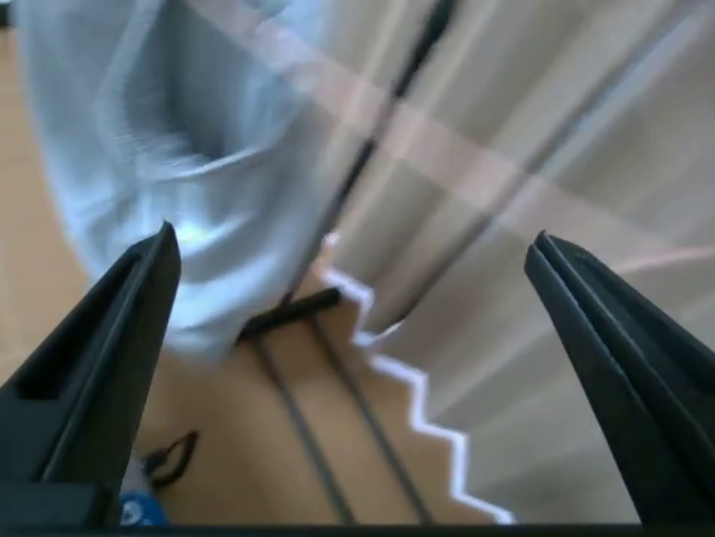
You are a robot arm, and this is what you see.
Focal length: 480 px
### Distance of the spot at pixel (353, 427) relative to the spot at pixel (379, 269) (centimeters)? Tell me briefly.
Close to 37.6 centimetres.

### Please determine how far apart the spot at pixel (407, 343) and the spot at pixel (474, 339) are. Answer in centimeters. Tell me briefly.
Estimated: 21.5 centimetres.

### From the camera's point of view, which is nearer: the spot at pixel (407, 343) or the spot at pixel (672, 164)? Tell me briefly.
The closer one is the spot at pixel (672, 164).

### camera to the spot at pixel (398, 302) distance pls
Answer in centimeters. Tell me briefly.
Around 121.1 centimetres.

